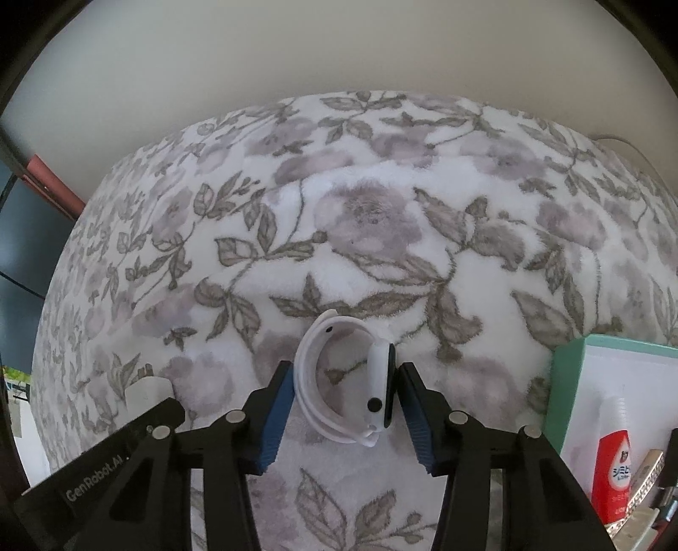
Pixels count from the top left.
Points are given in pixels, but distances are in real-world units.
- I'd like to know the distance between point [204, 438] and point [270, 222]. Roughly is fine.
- 15 cm
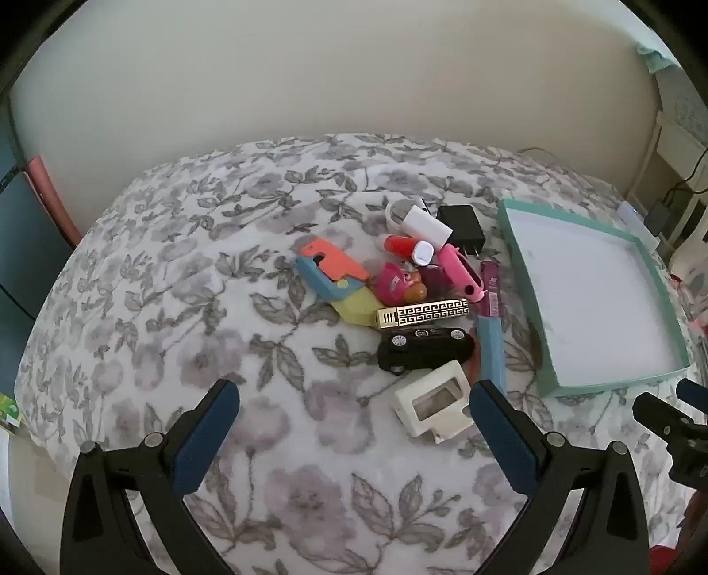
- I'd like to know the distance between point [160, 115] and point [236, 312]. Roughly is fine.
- 66 cm
